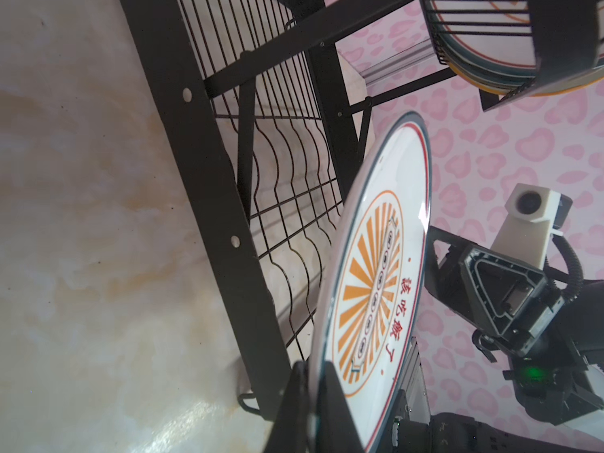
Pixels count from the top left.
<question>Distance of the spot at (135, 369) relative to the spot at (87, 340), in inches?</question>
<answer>1.4 inches</answer>
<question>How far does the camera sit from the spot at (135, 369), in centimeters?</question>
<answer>18.6 centimeters</answer>
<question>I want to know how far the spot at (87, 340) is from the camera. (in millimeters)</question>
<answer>167 millimeters</answer>
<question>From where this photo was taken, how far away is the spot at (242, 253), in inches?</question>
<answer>7.6 inches</answer>
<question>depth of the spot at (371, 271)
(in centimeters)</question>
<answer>15.0 centimeters</answer>
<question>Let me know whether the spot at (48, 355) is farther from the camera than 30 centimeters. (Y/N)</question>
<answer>N</answer>
